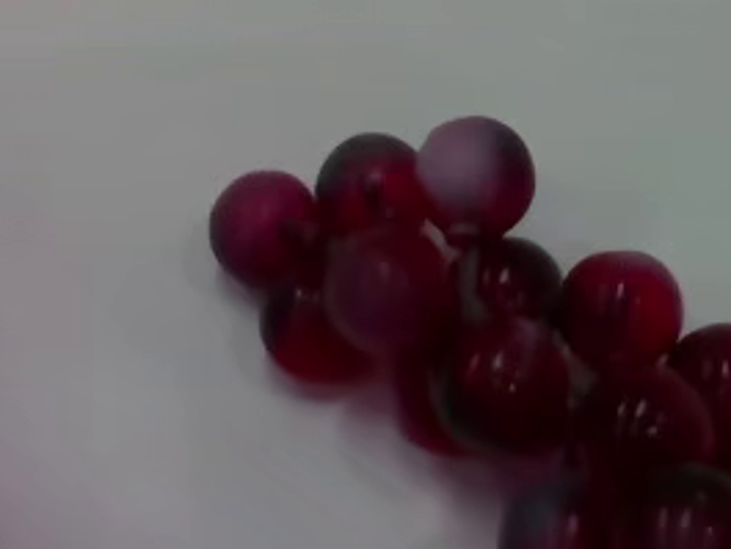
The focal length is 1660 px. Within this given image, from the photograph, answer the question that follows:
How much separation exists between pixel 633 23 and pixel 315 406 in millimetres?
102

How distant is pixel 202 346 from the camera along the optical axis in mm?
289

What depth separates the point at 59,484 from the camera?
277 mm

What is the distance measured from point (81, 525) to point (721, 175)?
13.1 cm

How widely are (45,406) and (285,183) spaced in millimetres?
55

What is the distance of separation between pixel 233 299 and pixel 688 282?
81 millimetres

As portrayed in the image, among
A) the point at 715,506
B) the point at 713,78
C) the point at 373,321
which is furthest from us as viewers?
the point at 713,78

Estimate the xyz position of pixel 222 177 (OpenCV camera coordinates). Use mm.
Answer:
(-26, -18, 305)

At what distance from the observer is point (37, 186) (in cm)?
30.3

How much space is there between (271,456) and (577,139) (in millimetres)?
84

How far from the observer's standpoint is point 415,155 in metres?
0.286

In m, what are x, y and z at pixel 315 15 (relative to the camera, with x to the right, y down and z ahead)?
(-0.010, -0.050, 0.323)

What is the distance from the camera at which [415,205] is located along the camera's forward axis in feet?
0.926

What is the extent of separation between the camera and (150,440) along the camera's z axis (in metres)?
0.281

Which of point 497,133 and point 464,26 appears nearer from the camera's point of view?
point 497,133

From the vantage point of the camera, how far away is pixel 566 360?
26.8 centimetres

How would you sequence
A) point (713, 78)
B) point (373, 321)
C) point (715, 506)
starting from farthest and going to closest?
1. point (713, 78)
2. point (373, 321)
3. point (715, 506)

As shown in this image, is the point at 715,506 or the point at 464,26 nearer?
the point at 715,506

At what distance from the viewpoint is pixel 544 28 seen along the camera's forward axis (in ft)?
1.057

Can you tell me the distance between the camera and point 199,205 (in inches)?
11.91

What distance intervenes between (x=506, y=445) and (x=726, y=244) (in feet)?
0.224

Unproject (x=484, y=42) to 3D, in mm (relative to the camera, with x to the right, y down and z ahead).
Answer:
(23, -45, 320)

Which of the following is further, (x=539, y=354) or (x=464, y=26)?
(x=464, y=26)
